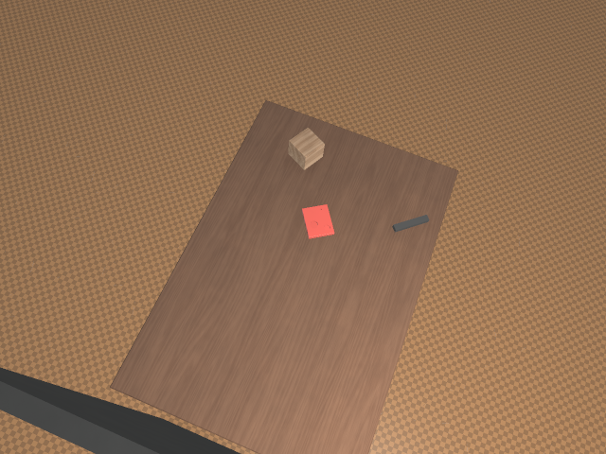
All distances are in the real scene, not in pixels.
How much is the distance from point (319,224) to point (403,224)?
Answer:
19 cm
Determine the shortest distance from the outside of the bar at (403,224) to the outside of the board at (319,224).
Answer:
13 cm
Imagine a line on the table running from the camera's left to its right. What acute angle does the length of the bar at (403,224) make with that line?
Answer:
19°
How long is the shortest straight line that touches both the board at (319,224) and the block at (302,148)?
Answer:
10 cm
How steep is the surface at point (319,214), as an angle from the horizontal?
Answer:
0°
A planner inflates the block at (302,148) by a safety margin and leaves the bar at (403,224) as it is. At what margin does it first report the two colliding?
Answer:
24 cm
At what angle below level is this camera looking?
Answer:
66°
